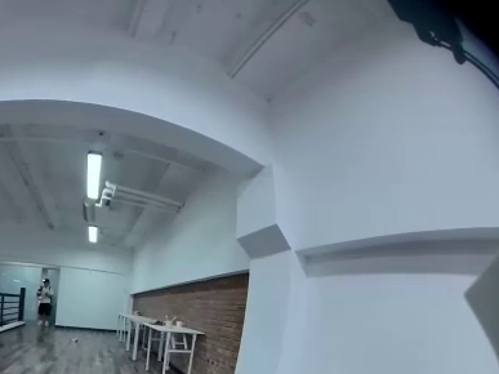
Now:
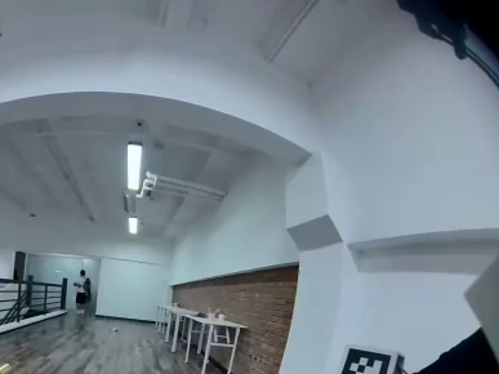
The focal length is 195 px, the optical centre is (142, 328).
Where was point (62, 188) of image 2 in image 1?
[21, 195]
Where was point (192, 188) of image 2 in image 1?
[150, 199]
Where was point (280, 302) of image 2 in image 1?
[233, 308]
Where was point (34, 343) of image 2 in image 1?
out of view
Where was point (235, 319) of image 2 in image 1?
[192, 325]
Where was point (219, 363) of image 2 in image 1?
[179, 368]
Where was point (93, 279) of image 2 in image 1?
[53, 288]
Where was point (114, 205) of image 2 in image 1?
[73, 214]
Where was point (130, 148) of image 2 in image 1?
[90, 158]
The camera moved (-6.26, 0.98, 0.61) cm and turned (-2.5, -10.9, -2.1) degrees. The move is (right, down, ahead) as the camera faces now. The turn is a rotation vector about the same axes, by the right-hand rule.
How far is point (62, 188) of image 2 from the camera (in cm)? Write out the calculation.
Match in image 1: (21, 195)
Lens distortion: too large to triangulate
Depth ≈ 378.7 cm
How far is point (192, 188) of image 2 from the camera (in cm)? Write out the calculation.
Match in image 1: (150, 199)
Lens distortion: too large to triangulate
Depth ≈ 264.3 cm
